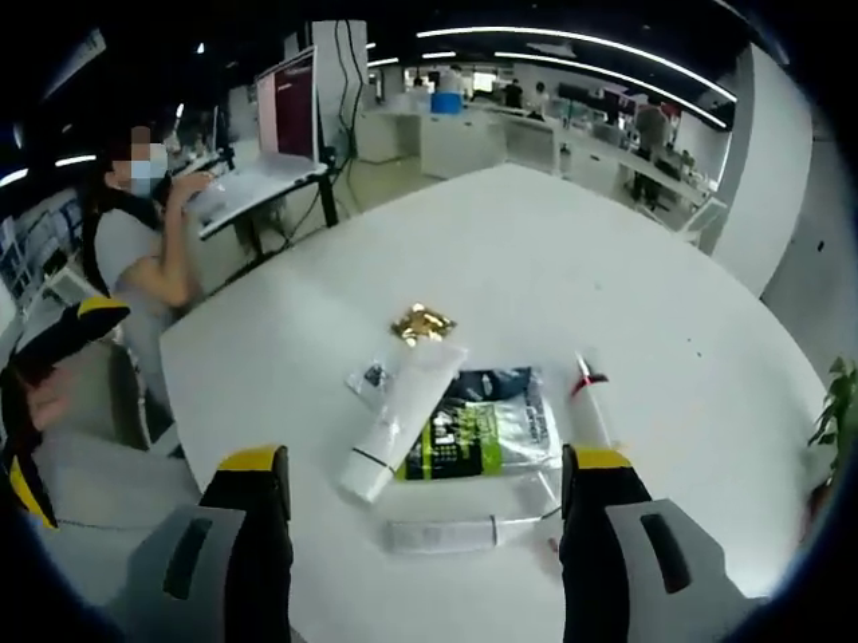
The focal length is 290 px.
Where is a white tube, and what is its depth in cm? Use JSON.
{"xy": [431, 367], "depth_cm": 29.4}
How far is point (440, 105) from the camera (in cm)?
226.9
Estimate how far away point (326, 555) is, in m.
0.17
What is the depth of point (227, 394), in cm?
27.9
